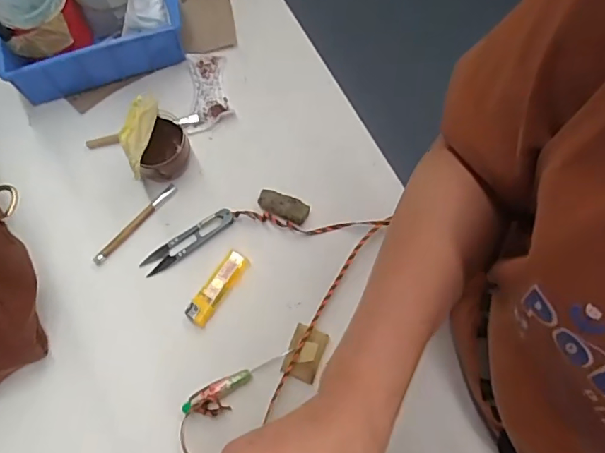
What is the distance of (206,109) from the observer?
553 millimetres

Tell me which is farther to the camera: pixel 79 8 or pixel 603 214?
pixel 79 8

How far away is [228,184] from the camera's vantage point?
0.520 meters

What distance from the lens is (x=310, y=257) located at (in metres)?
0.503

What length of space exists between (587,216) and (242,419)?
1.107 ft

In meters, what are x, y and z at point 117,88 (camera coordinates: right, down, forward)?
(-0.212, -0.159, 0.565)

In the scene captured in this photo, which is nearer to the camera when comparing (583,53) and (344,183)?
(583,53)

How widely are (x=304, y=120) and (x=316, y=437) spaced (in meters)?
0.382

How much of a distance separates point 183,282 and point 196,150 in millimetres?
146

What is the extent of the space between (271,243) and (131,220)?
5.72 inches

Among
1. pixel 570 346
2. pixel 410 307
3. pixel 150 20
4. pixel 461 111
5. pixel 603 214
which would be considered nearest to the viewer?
pixel 603 214

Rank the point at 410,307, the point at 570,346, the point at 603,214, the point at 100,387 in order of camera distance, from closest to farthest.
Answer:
the point at 603,214 → the point at 570,346 → the point at 410,307 → the point at 100,387

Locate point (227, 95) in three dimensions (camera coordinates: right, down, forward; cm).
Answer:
(-8.4, -14.8, 56.1)

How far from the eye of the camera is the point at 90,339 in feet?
1.620

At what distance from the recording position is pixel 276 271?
49.9 centimetres

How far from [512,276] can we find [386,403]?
98mm

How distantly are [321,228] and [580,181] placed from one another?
0.297 meters

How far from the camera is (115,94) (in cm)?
55.8

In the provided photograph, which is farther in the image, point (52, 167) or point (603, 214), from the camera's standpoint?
point (52, 167)

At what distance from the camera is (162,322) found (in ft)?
1.630

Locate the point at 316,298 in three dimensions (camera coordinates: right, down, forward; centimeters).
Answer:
(1.3, 7.0, 49.1)

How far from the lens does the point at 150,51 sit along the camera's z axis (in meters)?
0.546

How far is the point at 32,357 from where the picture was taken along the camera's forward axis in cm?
44.2
